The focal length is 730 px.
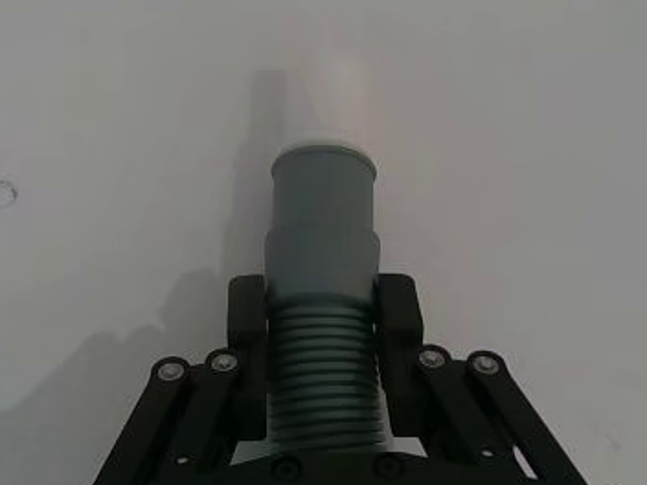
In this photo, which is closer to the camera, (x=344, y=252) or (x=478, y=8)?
(x=344, y=252)

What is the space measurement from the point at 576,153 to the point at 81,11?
14.1cm

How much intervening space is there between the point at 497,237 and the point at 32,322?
0.384 feet

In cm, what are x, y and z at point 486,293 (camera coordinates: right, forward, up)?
(4.1, 18.6, -1.3)

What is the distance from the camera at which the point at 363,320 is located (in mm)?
154

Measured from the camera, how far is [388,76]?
0.200m

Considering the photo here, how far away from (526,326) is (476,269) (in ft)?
0.062

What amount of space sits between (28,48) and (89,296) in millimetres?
67

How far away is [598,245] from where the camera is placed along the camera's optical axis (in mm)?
199

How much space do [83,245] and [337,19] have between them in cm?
9.3

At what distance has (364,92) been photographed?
0.645ft

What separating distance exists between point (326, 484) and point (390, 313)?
0.048 m

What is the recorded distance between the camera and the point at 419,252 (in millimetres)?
186

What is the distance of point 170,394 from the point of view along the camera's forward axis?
0.139m

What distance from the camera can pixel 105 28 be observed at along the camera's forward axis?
186mm

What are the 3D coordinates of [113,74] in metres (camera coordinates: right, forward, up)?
(-0.054, 0.183, 0.043)

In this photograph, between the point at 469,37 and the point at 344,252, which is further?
the point at 469,37

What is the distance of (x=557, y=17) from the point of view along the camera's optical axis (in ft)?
0.718

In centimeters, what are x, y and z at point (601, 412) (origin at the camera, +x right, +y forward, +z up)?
(6.9, 18.2, -4.2)

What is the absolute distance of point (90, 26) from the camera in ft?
0.607
